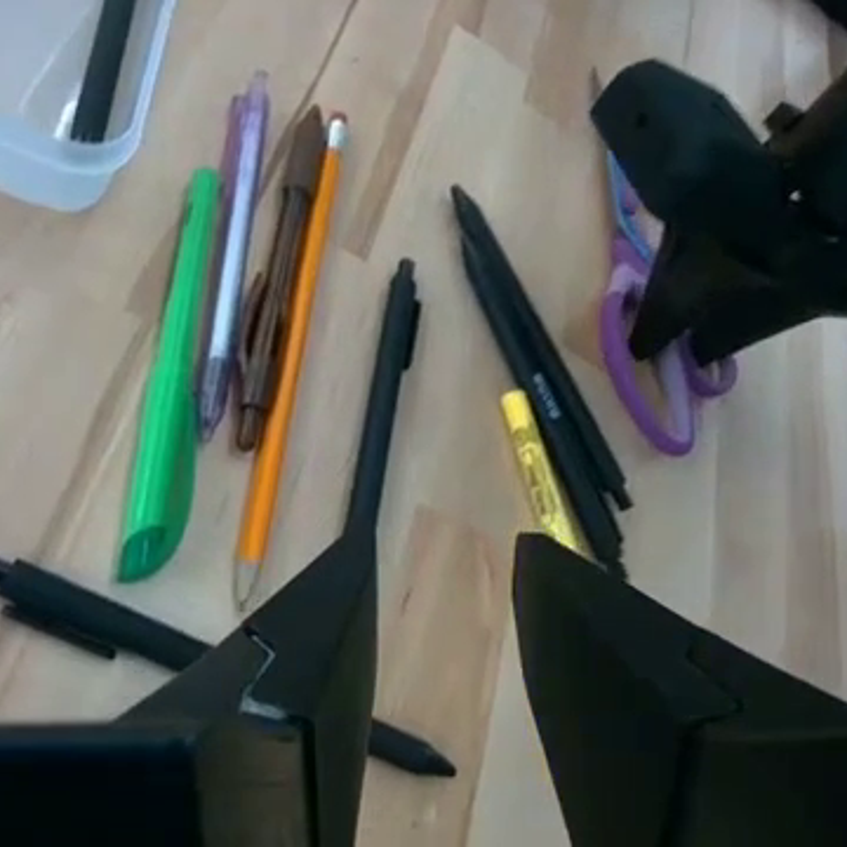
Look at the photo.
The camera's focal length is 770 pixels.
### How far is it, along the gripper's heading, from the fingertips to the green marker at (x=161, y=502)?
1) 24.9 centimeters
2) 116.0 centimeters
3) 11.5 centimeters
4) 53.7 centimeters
3

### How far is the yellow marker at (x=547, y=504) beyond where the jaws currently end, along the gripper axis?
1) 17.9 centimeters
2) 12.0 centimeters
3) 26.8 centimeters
1

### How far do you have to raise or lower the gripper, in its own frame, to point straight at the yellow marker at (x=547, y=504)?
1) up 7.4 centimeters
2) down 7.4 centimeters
2

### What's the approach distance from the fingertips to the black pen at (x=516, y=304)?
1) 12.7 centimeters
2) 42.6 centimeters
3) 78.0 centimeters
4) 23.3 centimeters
4

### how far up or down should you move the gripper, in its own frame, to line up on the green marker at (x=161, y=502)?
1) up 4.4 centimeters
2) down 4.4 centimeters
2

